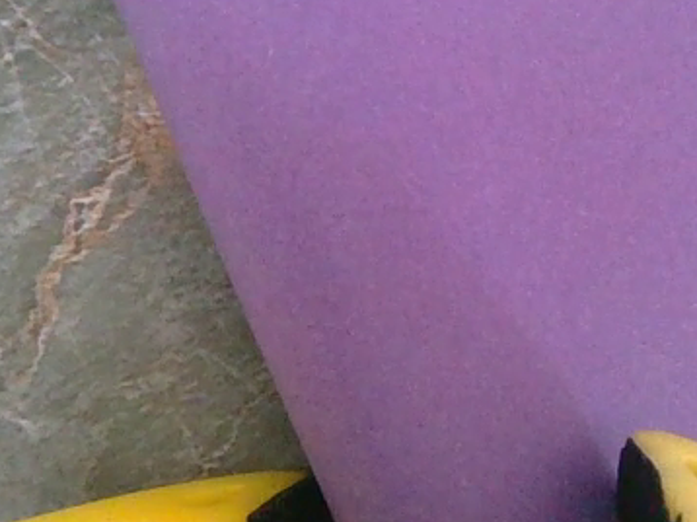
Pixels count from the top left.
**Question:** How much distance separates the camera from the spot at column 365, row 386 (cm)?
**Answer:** 8.9 cm.

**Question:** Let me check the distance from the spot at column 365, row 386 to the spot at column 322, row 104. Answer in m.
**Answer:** 0.032 m.

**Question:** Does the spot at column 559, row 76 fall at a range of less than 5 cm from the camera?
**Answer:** No.

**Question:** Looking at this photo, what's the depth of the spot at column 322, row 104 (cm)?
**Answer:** 8.6 cm.

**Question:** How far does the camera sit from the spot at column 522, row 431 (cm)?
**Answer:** 9.3 cm.

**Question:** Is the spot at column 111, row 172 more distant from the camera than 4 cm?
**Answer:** Yes.

